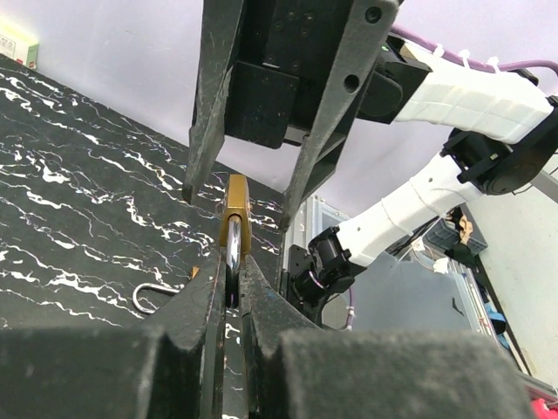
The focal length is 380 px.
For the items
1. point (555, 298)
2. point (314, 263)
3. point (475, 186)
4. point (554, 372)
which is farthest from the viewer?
point (555, 298)

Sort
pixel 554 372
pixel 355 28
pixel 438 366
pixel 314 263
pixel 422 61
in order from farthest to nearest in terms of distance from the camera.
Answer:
1. pixel 554 372
2. pixel 314 263
3. pixel 422 61
4. pixel 355 28
5. pixel 438 366

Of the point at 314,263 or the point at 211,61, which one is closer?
the point at 211,61

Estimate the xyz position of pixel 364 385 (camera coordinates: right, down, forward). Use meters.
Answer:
(0.007, 0.014, 0.031)

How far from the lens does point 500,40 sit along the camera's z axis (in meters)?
0.673

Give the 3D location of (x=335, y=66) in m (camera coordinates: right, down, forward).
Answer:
(0.027, -0.071, 0.191)

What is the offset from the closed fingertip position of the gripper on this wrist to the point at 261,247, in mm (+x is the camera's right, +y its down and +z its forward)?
(-16, 53, 567)

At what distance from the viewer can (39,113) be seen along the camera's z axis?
632mm

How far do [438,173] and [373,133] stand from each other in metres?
0.308

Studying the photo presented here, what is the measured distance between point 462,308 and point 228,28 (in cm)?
95.4

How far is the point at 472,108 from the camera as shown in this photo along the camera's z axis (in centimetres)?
39.3

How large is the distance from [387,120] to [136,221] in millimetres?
424

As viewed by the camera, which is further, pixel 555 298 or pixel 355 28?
pixel 555 298

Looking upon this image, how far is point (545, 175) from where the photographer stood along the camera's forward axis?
79.8 cm

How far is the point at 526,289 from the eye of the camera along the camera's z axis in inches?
98.72

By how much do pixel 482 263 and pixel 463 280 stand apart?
80.76 inches

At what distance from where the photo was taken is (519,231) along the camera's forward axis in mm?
2716

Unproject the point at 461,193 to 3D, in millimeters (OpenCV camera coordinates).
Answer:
(227, -20, 497)

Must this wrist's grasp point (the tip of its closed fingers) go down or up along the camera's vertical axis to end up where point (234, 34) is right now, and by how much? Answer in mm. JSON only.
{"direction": "up", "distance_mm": 106}

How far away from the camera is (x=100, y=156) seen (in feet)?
2.117

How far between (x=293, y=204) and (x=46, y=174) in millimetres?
531

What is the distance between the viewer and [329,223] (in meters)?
0.889

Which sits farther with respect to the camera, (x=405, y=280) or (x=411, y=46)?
(x=405, y=280)

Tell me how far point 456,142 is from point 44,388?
53.4cm

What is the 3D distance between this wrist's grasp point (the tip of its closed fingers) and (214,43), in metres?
0.111

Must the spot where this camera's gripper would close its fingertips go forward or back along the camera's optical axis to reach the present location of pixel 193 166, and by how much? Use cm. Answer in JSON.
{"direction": "forward", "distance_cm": 3.4}

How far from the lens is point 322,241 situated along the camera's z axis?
61.9 centimetres
